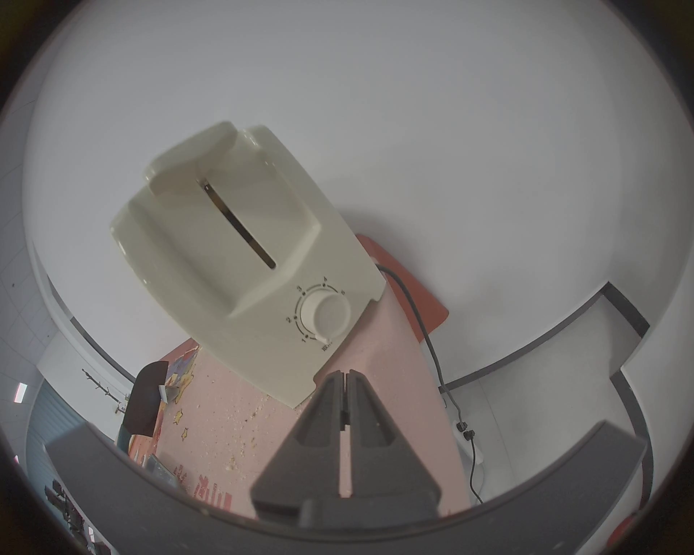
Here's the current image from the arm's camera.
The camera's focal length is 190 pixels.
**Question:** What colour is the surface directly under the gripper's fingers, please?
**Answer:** Pink

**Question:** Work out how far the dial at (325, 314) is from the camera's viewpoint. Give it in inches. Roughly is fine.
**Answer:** 4

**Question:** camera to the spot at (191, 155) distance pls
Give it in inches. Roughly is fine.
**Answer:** 3

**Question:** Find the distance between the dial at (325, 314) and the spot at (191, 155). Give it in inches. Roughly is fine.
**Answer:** 5

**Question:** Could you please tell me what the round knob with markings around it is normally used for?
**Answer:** It is normally turned to adjust a setting, such as how browned the toast gets.

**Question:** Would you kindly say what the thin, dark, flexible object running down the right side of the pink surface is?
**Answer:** A power cord

